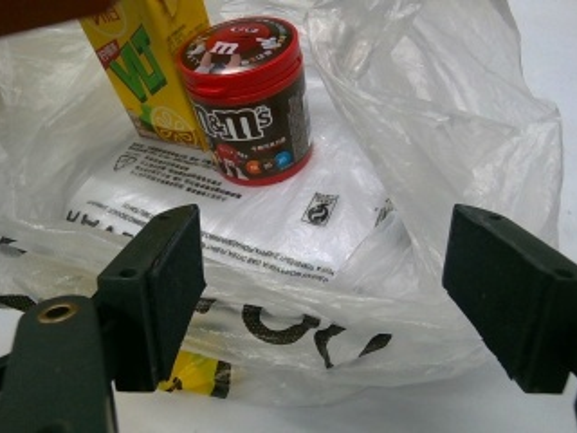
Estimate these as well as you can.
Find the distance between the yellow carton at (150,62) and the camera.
22 centimetres
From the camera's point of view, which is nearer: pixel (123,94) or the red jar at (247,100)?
The red jar at (247,100)
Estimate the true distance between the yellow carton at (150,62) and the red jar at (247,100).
7 centimetres
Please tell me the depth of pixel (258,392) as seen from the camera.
15 centimetres
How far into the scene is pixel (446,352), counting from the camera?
12 centimetres
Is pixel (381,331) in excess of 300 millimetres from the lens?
Nope
